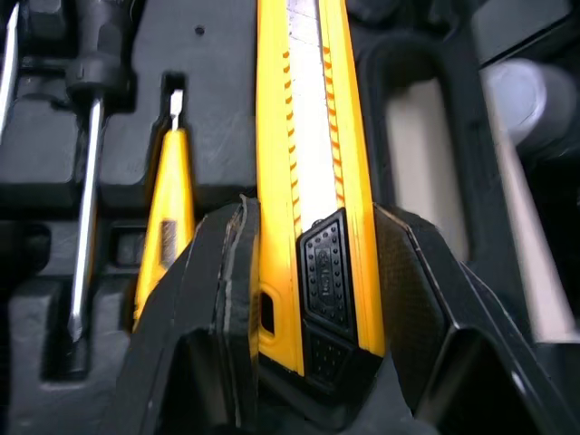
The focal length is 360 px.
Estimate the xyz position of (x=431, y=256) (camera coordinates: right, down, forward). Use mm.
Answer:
(27, 8, 68)

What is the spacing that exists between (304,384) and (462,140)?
11.7 centimetres

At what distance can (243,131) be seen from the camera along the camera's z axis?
0.361ft

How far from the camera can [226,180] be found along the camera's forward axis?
105 mm

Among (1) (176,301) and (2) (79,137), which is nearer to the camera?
(1) (176,301)

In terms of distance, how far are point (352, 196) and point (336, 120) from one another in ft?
0.075

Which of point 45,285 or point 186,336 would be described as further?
point 45,285

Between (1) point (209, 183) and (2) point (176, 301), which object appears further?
(1) point (209, 183)

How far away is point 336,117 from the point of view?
9.9 cm

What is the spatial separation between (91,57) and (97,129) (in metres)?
0.021

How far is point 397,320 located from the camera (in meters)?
0.076

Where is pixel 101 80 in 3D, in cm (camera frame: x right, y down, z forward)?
(-5.4, -3.9, 10.2)

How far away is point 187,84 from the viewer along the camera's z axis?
11.3 cm

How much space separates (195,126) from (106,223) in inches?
1.53

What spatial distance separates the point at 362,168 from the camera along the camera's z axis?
0.095 m

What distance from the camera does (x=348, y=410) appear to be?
0.084 meters

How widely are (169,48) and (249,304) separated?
0.094m

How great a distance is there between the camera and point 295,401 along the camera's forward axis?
0.283ft

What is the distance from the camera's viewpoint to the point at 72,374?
0.088 m

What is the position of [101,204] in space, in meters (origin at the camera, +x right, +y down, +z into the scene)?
(-0.055, -0.004, 0.102)

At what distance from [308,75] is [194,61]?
0.040 metres
